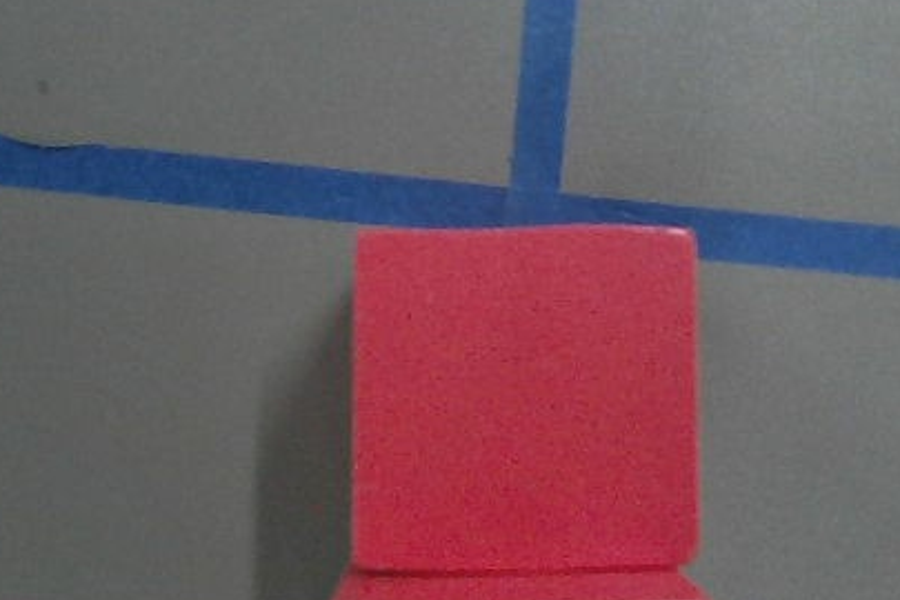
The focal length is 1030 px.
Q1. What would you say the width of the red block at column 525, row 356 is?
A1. 1.9 inches.

